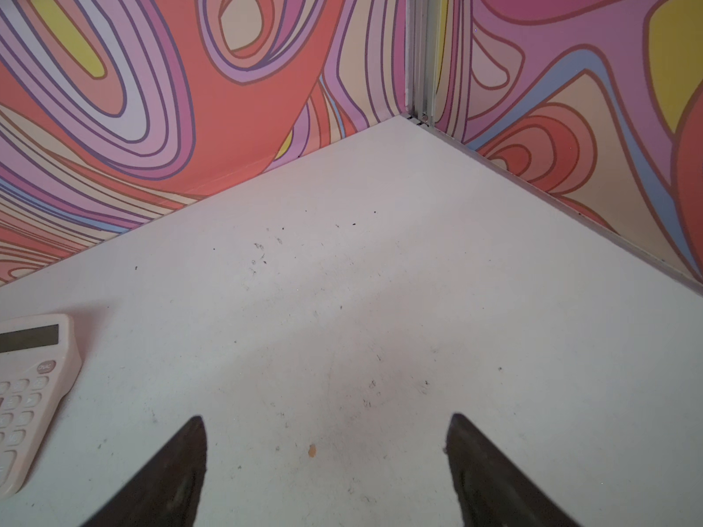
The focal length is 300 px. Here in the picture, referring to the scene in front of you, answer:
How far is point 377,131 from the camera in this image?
497 millimetres

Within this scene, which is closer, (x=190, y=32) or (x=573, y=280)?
(x=573, y=280)

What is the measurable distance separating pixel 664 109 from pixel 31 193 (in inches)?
28.45

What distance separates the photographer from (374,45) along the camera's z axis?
0.469 metres

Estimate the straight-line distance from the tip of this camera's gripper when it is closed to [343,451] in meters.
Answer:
0.141

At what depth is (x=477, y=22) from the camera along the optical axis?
40.3 centimetres

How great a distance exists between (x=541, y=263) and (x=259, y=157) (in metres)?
0.420

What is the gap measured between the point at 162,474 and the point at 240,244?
324mm

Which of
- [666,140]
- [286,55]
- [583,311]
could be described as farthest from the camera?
[286,55]

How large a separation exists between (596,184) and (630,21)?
140mm

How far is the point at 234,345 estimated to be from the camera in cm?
27.5

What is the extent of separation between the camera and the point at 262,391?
244 millimetres

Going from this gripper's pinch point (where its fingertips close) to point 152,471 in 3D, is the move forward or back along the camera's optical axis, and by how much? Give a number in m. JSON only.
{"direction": "back", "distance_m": 0.028}

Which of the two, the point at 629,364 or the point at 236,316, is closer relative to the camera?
the point at 629,364

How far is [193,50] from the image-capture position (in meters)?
0.369

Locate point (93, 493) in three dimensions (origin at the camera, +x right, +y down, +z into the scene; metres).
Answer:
(-0.199, 0.167, 0.208)

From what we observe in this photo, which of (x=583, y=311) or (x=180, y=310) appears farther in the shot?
(x=180, y=310)

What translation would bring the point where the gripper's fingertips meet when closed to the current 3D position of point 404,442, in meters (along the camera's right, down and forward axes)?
(0.047, 0.067, 0.119)

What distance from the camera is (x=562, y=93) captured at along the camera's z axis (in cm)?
34.8

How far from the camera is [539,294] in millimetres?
273

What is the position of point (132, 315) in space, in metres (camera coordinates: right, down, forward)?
(-0.252, 0.056, 0.313)

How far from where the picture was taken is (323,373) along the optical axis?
0.815ft

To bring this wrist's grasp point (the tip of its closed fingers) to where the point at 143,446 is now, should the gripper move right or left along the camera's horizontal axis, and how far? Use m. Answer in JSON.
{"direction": "left", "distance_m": 0.160}

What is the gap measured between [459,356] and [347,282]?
12.0 centimetres

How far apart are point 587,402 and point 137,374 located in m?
0.369

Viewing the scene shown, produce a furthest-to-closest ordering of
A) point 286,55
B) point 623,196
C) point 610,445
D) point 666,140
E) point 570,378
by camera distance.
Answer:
point 286,55, point 623,196, point 666,140, point 570,378, point 610,445

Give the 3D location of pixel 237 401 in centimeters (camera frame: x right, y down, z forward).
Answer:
(-9.8, 10.9, 24.1)
